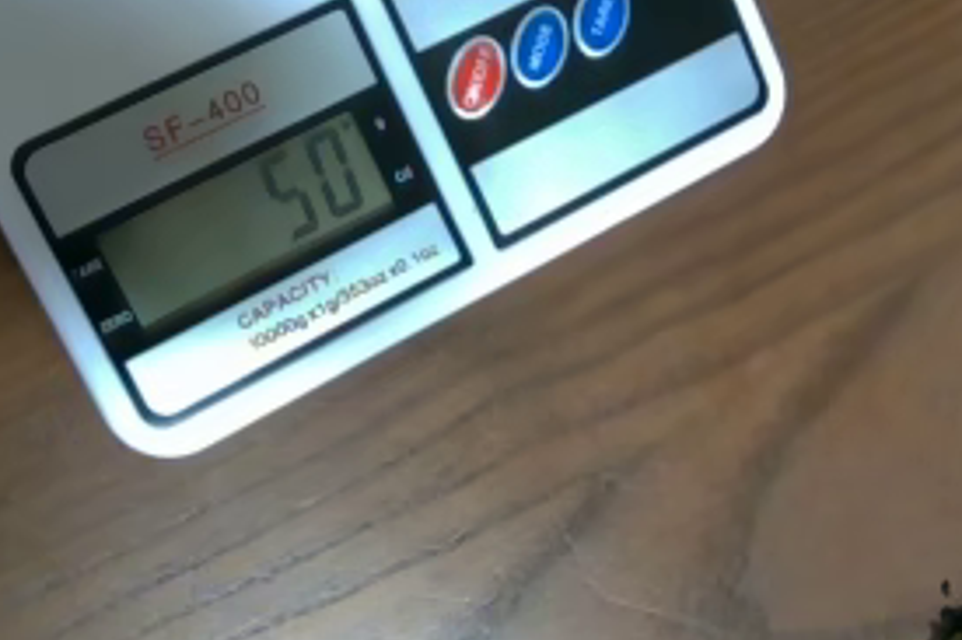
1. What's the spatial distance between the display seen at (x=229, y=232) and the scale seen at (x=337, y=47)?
3.9cm
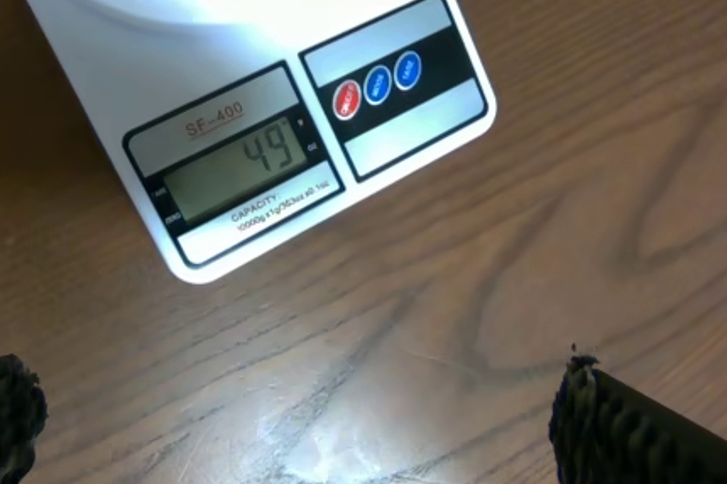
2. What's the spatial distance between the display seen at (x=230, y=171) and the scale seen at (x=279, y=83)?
3.8cm
